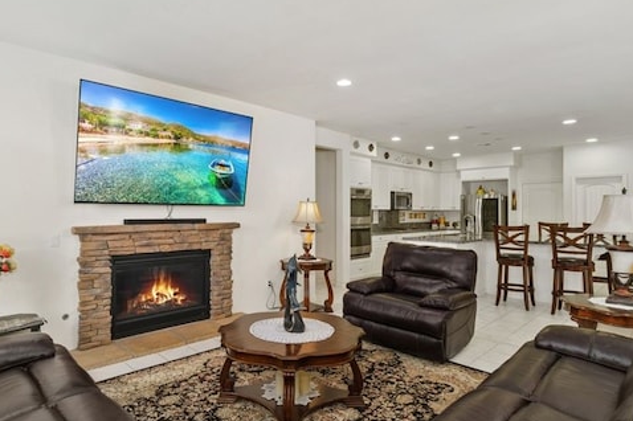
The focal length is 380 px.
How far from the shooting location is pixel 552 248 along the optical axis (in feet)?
16.6

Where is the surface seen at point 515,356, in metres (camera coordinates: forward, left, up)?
(2.20, -1.11, -0.82)

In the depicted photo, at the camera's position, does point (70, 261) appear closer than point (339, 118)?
Yes

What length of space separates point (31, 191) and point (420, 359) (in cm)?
354

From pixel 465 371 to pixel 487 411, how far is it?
1663mm

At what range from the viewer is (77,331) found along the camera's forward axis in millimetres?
3177

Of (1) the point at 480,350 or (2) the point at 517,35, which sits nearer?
(2) the point at 517,35

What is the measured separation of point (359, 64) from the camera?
335 cm

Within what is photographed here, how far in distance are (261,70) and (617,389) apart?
3.26m

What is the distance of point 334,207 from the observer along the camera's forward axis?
20.4 ft

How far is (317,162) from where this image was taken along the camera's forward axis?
258 inches

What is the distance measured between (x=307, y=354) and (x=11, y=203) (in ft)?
8.66

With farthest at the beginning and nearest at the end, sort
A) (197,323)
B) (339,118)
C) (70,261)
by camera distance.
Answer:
(339,118), (197,323), (70,261)

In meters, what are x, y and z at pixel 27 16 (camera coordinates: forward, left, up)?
(2.44, 1.95, 1.31)

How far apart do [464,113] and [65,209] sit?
4645mm

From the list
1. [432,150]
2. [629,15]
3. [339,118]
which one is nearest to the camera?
[629,15]

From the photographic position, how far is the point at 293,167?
507cm

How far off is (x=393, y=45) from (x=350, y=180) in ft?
11.3

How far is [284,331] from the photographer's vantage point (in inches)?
96.2

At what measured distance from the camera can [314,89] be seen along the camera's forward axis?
13.1ft

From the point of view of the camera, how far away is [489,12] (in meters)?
2.56

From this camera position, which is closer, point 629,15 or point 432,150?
point 629,15

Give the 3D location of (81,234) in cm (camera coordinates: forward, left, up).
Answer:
(317, 208, -22)
